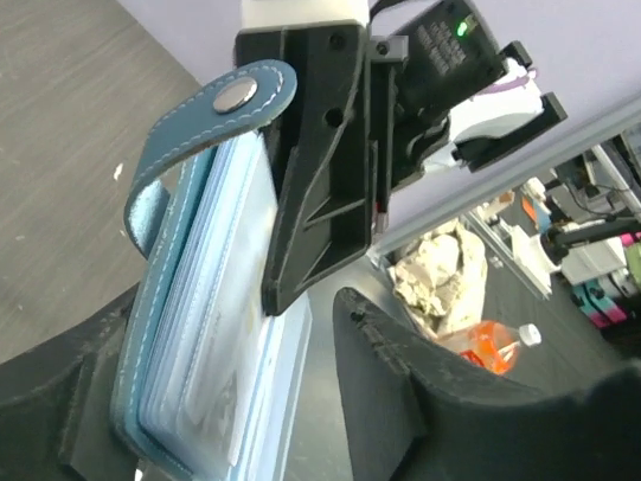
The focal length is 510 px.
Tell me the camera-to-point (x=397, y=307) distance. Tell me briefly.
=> The z-distance from the camera to point (x=397, y=307) is 98.1 cm.
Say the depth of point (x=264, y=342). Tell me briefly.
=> Point (x=264, y=342) has a depth from the camera of 17.6 cm.
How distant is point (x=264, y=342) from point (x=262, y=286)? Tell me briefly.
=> Taking depth into account, point (x=262, y=286) and point (x=264, y=342) are 2.0 cm apart.
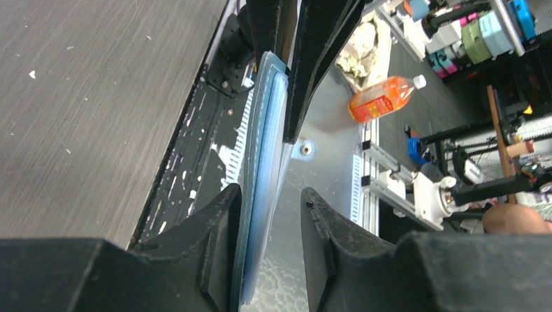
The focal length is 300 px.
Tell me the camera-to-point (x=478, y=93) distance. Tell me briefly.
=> The z-distance from the camera to point (x=478, y=93) is 536.8 cm.
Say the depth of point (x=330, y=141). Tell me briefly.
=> Point (x=330, y=141) has a depth from the camera of 77.4 cm.
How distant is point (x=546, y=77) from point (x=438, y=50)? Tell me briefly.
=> Taking depth into account, point (x=438, y=50) and point (x=546, y=77) are 147.1 cm apart.
